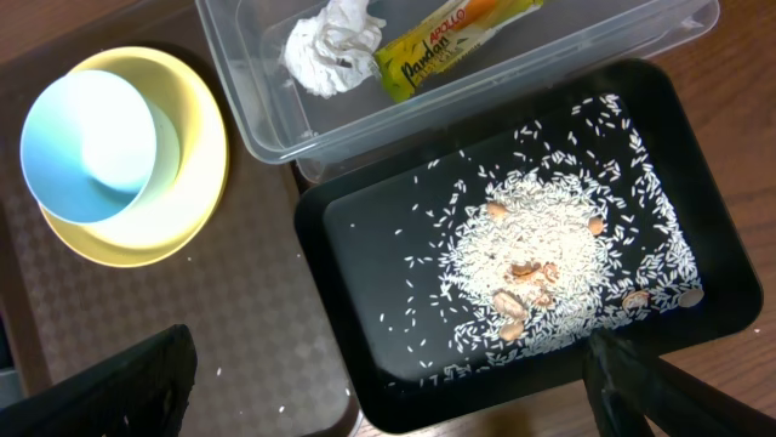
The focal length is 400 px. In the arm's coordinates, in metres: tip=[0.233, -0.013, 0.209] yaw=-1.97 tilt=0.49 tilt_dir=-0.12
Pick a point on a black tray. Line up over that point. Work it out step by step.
Black tray: at (363, 317)
Spot straight below the gripper: (425, 272)
Error right in the image ≈ -0.049 m
Error up in the image ≈ -0.037 m
Image right, in the arm's axes = (cos(yaw), sin(yaw)) = (cos(-1.97), sin(-1.97)) = (-0.389, -0.921)
Image up, in the arm's axes = (-sin(yaw), cos(yaw)) = (0.921, -0.389)
Move = error right * image right + error up * image up = -0.049 * (-0.389, -0.921) + (-0.037) * (0.921, -0.389) = (-0.015, 0.060) m
New position = tip + move = (0.233, -0.013) + (-0.015, 0.060) = (0.218, 0.047) m
Length of the move = sqrt((-0.015)^2 + 0.060^2) = 0.062 m
Lined up before the move (within 0.02 m)? 0.062 >= 0.02, so no
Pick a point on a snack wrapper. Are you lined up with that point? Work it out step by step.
Snack wrapper: at (455, 44)
Spot straight below the gripper: (425, 272)
Error right in the image ≈ 0.022 m
Error up in the image ≈ 0.169 m
Image right, in the arm's axes = (cos(yaw), sin(yaw)) = (cos(-1.97), sin(-1.97)) = (-0.389, -0.921)
Image up, in the arm's axes = (-sin(yaw), cos(yaw)) = (0.921, -0.389)
Move = error right * image right + error up * image up = 0.022 * (-0.389, -0.921) + 0.169 * (0.921, -0.389) = (0.147, -0.086) m
New position = tip + move = (0.233, -0.013) + (0.147, -0.086) = (0.380, -0.099) m
Length of the move = sqrt(0.147^2 + (-0.086)^2) = 0.170 m
Lined up (within 0.02 m)? 0.170 >= 0.02, so no
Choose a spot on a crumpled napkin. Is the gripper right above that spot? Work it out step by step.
Crumpled napkin: at (330, 49)
Spot straight below the gripper: (425, 272)
Error right in the image ≈ -0.067 m
Error up in the image ≈ 0.163 m
Image right, in the arm's axes = (cos(yaw), sin(yaw)) = (cos(-1.97), sin(-1.97)) = (-0.389, -0.921)
Image up, in the arm's axes = (-sin(yaw), cos(yaw)) = (0.921, -0.389)
Move = error right * image right + error up * image up = -0.067 * (-0.389, -0.921) + 0.163 * (0.921, -0.389) = (0.176, -0.002) m
New position = tip + move = (0.233, -0.013) + (0.176, -0.002) = (0.409, -0.015) m
Length of the move = sqrt(0.176^2 + (-0.002)^2) = 0.176 m
Lined up (within 0.02 m)? 0.176 >= 0.02, so no
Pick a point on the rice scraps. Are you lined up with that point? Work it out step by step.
Rice scraps: at (532, 254)
Spot straight below the gripper: (425, 272)
Error right in the image ≈ 0.081 m
Error up in the image ≈ 0.016 m
Image right, in the arm's axes = (cos(yaw), sin(yaw)) = (cos(-1.97), sin(-1.97)) = (-0.389, -0.921)
Image up, in the arm's axes = (-sin(yaw), cos(yaw)) = (0.921, -0.389)
Move = error right * image right + error up * image up = 0.081 * (-0.389, -0.921) + 0.016 * (0.921, -0.389) = (-0.017, -0.081) m
New position = tip + move = (0.233, -0.013) + (-0.017, -0.081) = (0.216, -0.094) m
Length of the move = sqrt((-0.017)^2 + (-0.081)^2) = 0.083 m
Lined up (within 0.02 m)? 0.083 >= 0.02, so no
